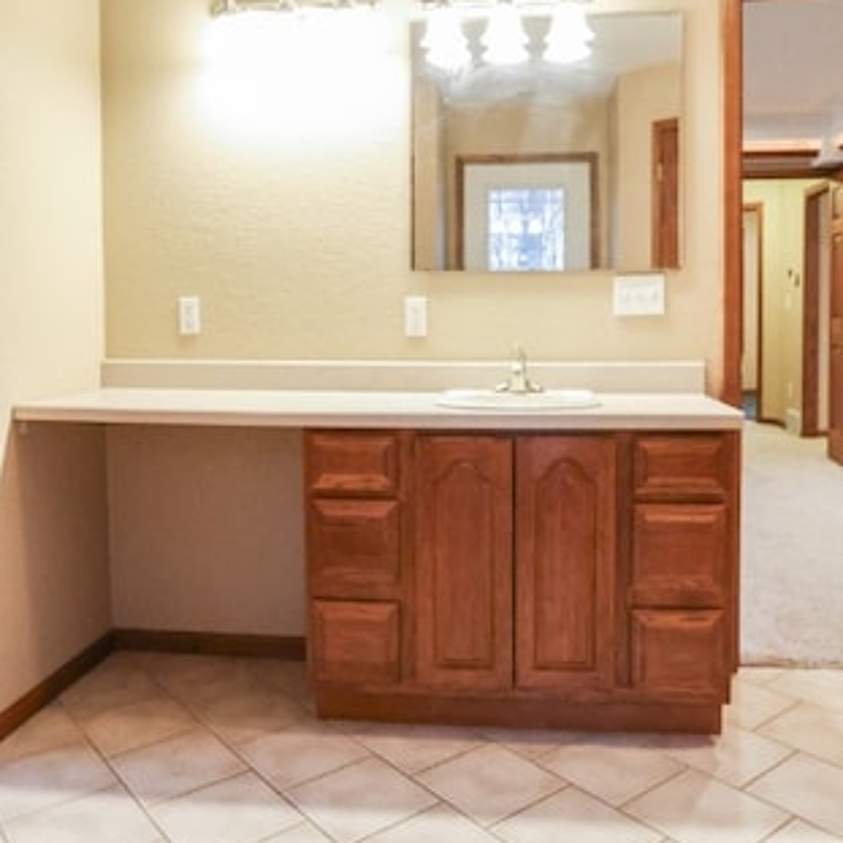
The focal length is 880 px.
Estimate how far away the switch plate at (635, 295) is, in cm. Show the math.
Endpoints: (611, 295), (665, 295)
Physical size ≈ 15.6 cm
Size in pixels = 665 - 611 = 54 px
Depth = focal length × physical size / size in pixels = 880 × 15.6 / 54 = 254.2 cm
